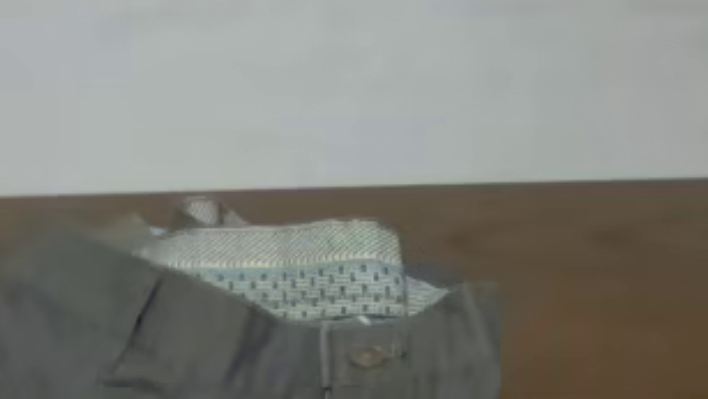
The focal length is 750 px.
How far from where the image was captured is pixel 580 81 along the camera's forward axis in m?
0.58

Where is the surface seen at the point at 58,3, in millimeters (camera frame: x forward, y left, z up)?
(578, 208, 138)

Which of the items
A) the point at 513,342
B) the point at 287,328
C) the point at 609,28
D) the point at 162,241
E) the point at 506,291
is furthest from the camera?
the point at 609,28

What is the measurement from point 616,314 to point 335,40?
290mm

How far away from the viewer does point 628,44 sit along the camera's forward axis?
572 mm

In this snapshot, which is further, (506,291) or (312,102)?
(312,102)

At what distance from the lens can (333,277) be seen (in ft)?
1.08

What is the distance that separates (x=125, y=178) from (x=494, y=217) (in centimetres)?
29.9

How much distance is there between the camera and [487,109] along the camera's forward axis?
59.6 cm

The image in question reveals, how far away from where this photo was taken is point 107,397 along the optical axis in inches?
12.44

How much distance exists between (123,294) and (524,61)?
0.37 metres

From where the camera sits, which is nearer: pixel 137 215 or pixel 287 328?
pixel 287 328

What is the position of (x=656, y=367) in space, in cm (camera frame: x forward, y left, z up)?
(38.5, -16.4, -9.1)

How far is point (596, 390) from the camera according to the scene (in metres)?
0.37

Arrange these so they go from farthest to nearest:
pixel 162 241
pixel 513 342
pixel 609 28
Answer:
pixel 609 28
pixel 513 342
pixel 162 241

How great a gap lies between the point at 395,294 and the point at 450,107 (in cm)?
30.4

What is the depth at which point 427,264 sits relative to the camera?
502 millimetres

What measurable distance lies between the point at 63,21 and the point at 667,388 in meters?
0.48

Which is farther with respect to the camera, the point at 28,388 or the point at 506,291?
the point at 506,291

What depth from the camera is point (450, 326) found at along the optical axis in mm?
301

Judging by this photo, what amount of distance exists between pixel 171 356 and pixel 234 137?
0.32 metres

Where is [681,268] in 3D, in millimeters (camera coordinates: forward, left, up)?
(479, -219, -46)

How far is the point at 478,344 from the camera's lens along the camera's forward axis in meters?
0.29
